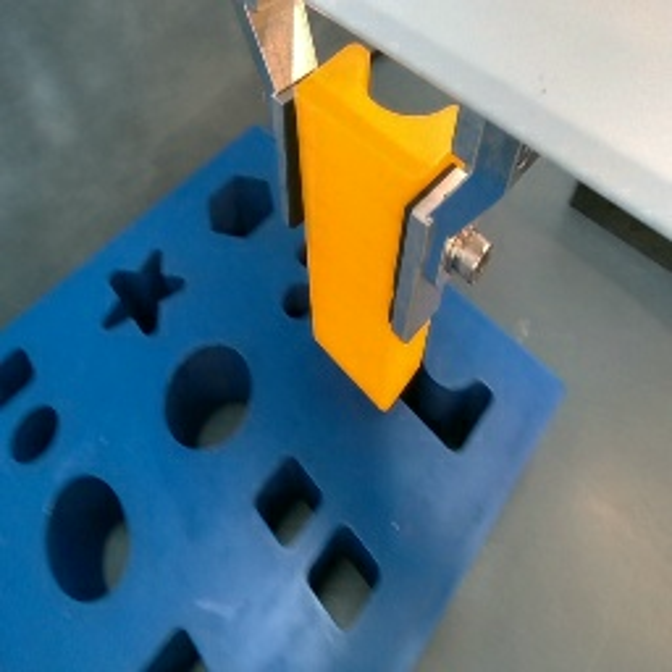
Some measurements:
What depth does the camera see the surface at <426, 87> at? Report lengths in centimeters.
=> 38 cm.
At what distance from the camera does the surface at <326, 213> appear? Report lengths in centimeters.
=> 14 cm.
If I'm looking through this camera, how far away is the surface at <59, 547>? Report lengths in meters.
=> 0.18 m.
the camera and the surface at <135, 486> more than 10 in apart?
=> Nope.
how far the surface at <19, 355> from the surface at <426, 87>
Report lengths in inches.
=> 14 in.
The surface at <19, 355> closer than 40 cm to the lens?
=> Yep.
